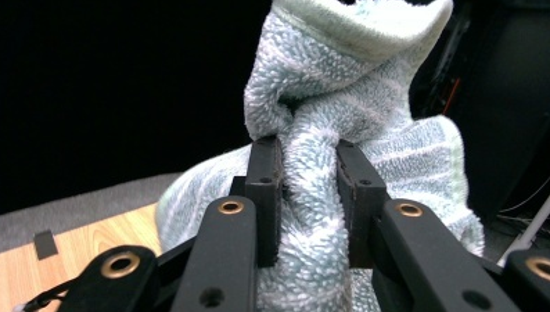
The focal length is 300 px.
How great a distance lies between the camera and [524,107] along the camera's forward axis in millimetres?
1273

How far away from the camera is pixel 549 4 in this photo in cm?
121.3

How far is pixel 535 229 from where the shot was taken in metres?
1.411

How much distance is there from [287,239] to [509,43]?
1.759m

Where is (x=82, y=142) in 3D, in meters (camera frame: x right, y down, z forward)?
(-0.507, -0.037, 0.790)

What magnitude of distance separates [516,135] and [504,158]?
0.379ft

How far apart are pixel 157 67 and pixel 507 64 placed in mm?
1507

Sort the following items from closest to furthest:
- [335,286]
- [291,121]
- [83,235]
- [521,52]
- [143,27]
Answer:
[335,286], [291,121], [83,235], [143,27], [521,52]

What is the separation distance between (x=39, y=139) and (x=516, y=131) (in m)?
1.731

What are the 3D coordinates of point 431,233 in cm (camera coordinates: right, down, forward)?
(3.3, 1.6, 6.3)

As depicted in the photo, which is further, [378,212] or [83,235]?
[83,235]

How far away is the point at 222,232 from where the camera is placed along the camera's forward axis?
0.064m

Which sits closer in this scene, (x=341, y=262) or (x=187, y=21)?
(x=341, y=262)

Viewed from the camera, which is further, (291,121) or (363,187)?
(291,121)

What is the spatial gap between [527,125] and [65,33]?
65.20 inches

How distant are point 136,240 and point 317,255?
0.427 metres

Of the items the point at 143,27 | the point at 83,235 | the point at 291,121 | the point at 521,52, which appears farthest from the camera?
the point at 521,52

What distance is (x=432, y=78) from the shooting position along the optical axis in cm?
168.1

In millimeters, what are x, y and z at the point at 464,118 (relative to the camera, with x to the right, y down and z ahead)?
(1019, -201, 1595)

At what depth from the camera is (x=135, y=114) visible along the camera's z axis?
83.7 centimetres

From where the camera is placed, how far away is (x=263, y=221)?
0.256 ft

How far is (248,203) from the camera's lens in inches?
2.90

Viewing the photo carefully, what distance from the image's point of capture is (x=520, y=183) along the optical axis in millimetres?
1367
